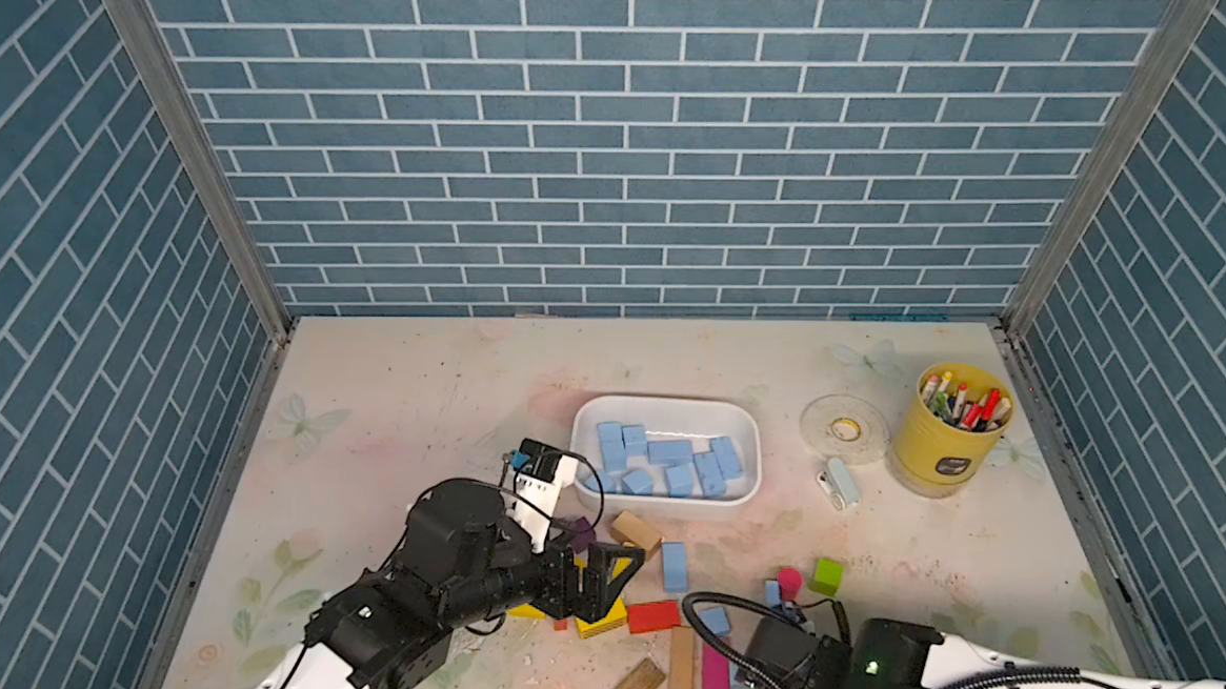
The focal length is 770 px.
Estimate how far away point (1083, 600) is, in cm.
95.4
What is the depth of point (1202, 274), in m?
0.884
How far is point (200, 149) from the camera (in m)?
1.004
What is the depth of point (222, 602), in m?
0.941
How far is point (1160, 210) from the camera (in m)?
0.951
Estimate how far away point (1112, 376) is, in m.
1.046
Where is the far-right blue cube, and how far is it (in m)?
(681, 480), 1.029 m
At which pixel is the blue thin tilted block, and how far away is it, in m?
(711, 482), 1.034 m
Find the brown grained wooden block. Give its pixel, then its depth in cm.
(636, 687), 85.7 cm
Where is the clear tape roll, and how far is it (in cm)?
(850, 429), 110.0 cm
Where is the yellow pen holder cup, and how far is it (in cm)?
(957, 414), 99.9 cm
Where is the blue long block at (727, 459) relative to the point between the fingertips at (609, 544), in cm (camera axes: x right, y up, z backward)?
15.7, 5.6, -30.6
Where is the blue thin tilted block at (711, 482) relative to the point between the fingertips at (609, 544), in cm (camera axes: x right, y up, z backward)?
13.3, 2.7, -28.2
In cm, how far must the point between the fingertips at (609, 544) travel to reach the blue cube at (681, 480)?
29.4
